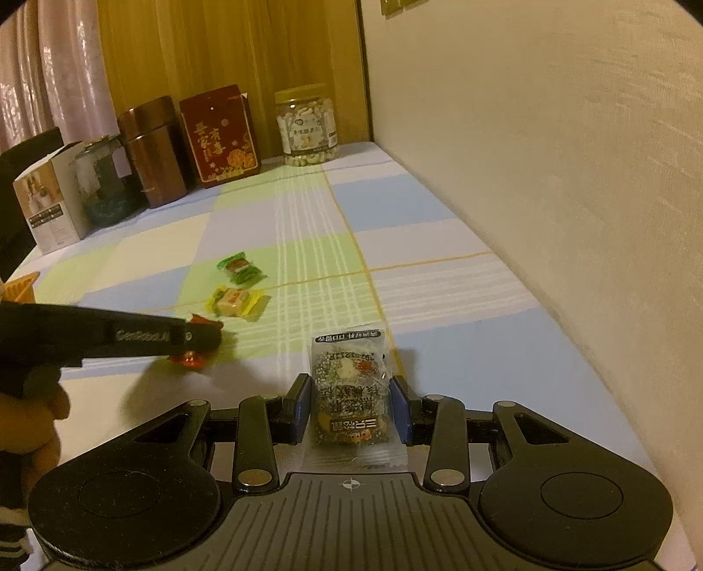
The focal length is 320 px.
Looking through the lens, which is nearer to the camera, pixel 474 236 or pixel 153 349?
pixel 153 349

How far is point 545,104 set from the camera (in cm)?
15.9

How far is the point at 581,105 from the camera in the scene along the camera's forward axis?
0.129 m

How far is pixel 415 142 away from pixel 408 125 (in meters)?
0.034

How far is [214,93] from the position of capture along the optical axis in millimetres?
418

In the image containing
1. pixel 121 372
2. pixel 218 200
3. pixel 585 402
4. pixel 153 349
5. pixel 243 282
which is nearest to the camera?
pixel 153 349

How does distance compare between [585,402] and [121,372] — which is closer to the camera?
[585,402]

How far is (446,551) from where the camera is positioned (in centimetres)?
3.9

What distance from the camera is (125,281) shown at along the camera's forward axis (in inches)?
12.81

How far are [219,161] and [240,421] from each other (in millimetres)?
537

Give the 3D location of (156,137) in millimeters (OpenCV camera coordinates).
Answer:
(-331, -286, 439)

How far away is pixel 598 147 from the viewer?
130mm

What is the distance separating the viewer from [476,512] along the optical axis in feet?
0.154

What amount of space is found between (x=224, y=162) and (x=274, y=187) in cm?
12.9

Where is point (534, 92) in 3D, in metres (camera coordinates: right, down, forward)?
(0.127, -0.146, 0.164)

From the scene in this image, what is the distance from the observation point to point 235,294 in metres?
0.256

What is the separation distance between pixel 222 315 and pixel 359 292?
0.114 m

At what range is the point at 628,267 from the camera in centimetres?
13.2

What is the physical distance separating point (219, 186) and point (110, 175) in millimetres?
220

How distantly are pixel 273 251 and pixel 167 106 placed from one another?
1.281 ft

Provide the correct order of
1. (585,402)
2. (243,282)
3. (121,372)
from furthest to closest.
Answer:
(243,282)
(121,372)
(585,402)

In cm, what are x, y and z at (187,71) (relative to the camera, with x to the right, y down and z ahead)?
(-30.3, -43.7, 44.6)

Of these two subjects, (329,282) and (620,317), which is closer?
(620,317)
